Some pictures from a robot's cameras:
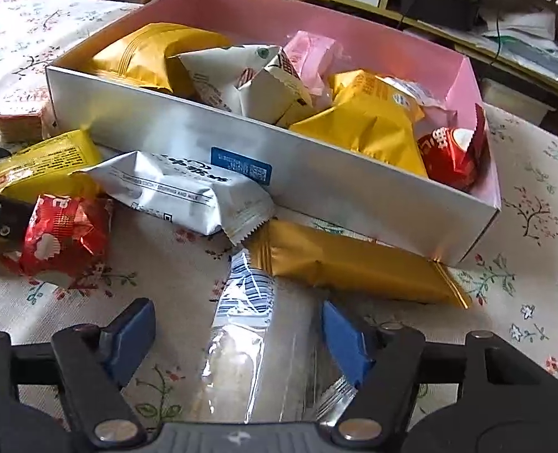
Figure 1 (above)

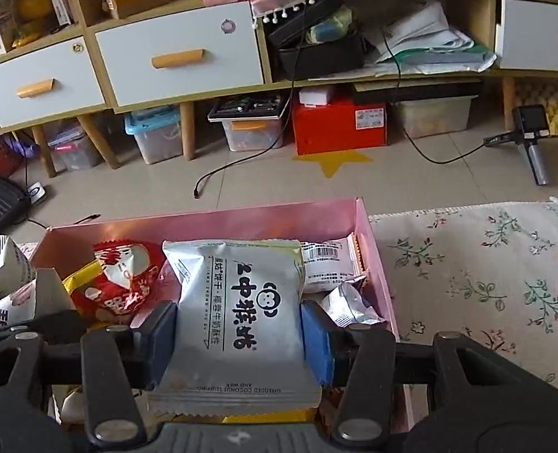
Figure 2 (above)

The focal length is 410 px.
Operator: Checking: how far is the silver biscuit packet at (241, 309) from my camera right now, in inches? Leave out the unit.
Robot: 5.2
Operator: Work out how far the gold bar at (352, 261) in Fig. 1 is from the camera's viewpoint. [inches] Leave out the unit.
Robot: 6.6
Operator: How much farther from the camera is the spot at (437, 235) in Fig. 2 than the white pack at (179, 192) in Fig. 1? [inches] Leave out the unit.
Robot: 5.9
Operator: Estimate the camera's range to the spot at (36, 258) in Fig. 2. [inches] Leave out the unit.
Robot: 10.9
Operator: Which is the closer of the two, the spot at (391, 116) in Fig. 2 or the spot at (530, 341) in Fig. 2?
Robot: spot at (530, 341) in Fig. 2
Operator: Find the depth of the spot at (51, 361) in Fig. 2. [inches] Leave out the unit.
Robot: 3.1
